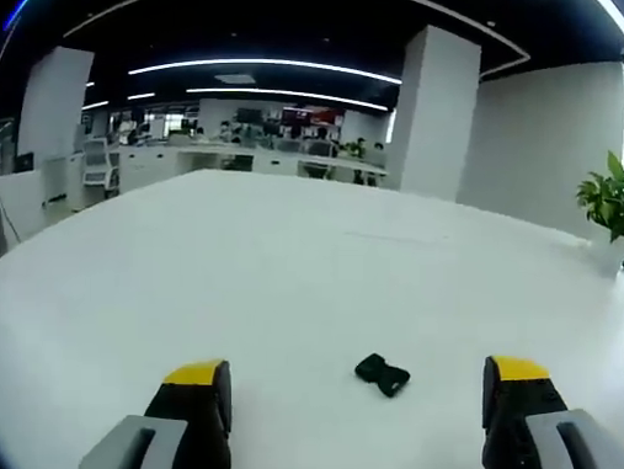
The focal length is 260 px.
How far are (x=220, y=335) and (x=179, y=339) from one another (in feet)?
0.093

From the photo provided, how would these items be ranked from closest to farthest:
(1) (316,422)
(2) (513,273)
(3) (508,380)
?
1. (3) (508,380)
2. (1) (316,422)
3. (2) (513,273)

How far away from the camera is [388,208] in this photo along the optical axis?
1.829ft

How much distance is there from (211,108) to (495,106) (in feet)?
17.058

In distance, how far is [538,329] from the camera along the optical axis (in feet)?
0.553

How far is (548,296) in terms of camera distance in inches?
9.17

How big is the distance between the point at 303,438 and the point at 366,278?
0.566ft

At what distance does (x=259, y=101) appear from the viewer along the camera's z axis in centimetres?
475.6

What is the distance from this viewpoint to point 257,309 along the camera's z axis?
7.16 inches

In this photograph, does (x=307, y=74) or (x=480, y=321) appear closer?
(x=480, y=321)

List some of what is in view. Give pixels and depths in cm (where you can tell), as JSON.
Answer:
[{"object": "potted plant", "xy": [620, 206]}, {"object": "white worktop", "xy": [250, 265], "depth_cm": 24.3}, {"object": "white pillar", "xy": [432, 115], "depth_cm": 235.6}]

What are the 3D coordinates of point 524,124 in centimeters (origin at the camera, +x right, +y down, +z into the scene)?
(228.2, -125.5, 196.3)

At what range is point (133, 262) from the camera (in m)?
0.210

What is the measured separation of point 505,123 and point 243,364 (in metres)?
3.478

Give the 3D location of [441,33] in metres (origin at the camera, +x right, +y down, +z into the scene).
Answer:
(1.343, -2.300, 2.014)

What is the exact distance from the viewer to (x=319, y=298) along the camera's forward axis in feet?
0.678

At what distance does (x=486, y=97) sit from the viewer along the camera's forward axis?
2605mm

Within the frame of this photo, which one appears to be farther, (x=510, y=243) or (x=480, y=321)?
(x=510, y=243)
